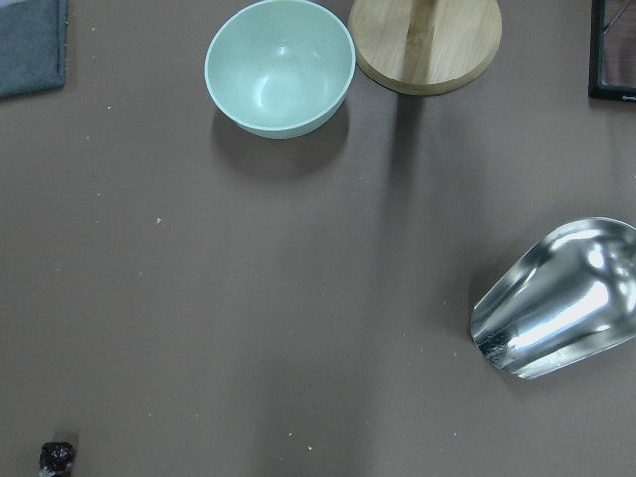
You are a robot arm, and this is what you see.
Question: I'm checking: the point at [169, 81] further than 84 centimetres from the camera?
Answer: No.

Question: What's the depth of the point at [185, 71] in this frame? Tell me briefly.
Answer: Roughly 47.5 centimetres from the viewpoint.

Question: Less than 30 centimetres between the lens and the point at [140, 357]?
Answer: No.

